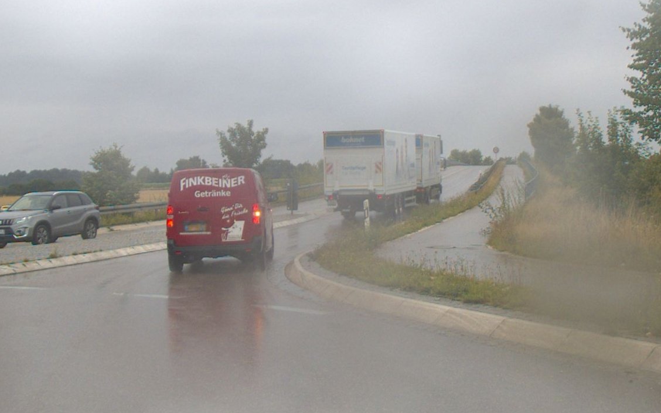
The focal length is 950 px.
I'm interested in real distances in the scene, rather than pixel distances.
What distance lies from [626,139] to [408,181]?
480 inches

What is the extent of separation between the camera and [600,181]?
107 feet

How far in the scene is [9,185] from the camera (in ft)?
69.0

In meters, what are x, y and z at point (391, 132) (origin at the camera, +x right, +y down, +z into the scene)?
(2.56, -2.92, 39.19)

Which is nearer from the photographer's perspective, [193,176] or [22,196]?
[193,176]

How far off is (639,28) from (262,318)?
893 cm

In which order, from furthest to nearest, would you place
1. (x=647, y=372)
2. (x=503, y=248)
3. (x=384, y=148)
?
(x=384, y=148) → (x=503, y=248) → (x=647, y=372)

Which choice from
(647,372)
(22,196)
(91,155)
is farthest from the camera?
(91,155)

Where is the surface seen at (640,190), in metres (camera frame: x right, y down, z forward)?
(9.43, -0.46, 28.60)

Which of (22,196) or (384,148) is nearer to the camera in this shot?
(22,196)

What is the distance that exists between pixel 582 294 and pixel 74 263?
14195mm

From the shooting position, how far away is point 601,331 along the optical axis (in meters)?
8.53

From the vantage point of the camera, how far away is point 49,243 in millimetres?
25945

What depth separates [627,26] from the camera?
18167mm

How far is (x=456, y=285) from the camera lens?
11.5 metres

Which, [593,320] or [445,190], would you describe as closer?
[593,320]

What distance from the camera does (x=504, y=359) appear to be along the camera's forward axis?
809 centimetres

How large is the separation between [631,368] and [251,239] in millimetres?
10536

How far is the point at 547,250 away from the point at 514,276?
6.07 metres

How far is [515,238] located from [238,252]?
19.1 feet

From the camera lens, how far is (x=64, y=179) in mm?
21743

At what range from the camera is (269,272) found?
17539mm

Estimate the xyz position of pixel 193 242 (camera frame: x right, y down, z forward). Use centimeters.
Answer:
(-252, 62, 1741)
